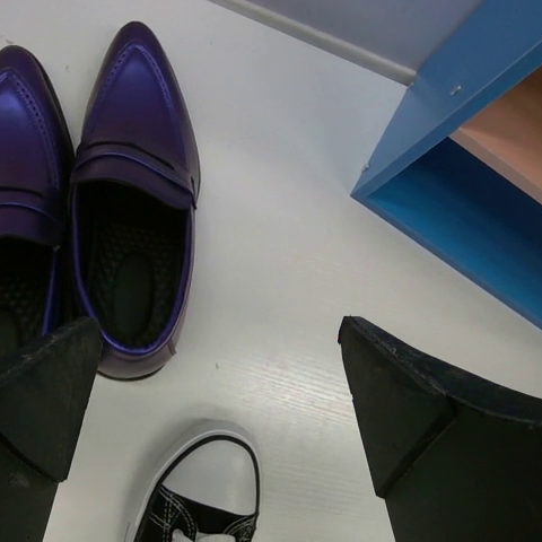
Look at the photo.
Operator: Are your fingers closer to the purple shoe at [134, 181] or the sneaker at [202, 496]?
Robot: The purple shoe is nearest.
